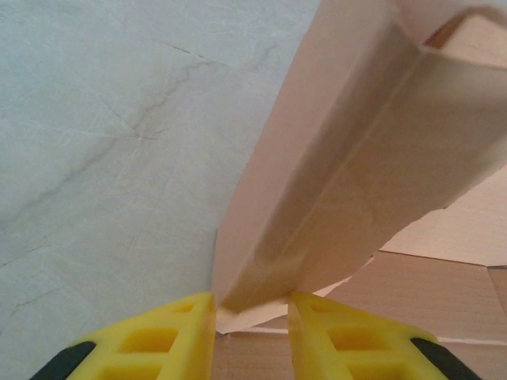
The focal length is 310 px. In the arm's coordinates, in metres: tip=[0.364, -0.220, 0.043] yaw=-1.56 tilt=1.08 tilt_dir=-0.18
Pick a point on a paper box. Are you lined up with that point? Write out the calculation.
Paper box: at (356, 142)
Spot straight below the gripper: (251, 308)
Offset right in the image ≈ -0.004 m
Offset up in the image ≈ 0.010 m
Image right, in the arm's axes = (cos(yaw), sin(yaw)) = (cos(-1.56), sin(-1.56)) = (0.011, -1.000)
Image up, in the arm's axes = (-sin(yaw), cos(yaw)) = (1.000, 0.011)
Move = offset right × image right + offset up × image up = -0.004 × (0.011, -1.000) + 0.010 × (1.000, 0.011) = (0.010, 0.004) m
Target = tip + move = (0.364, -0.220) + (0.010, 0.004) = (0.374, -0.216) m
Length of the move = √(0.010² + 0.004²) = 0.011 m
Lined up (within 0.02 m)? 0.011 < 0.02, so yes
